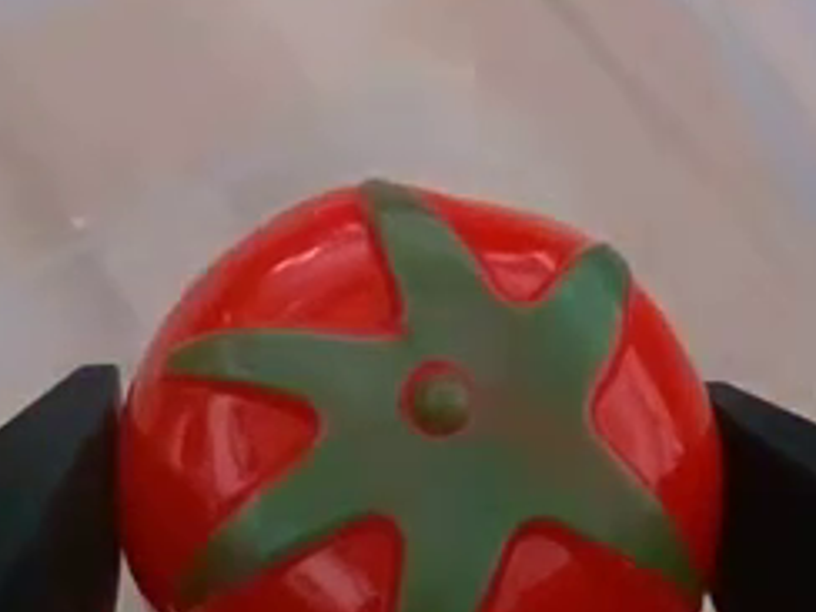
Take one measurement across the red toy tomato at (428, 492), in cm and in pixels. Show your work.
True size: about 5.0 cm
Edge pixels: (126, 425), (713, 556)
Apparent size = sqrt((713 - 126)^2 + (556 - 425)^2) = 601 px
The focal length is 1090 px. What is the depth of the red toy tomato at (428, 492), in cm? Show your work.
Distance = focal length * true size / apparent size = 1090 * 5.0 / 601 = 9.1 cm
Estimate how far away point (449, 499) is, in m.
0.083
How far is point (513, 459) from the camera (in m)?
0.085
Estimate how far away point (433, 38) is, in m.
0.185
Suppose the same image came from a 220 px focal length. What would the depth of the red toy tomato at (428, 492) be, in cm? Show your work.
Distance = focal length * true size / apparent size = 220 * 5.0 / 601 = 1.8 cm
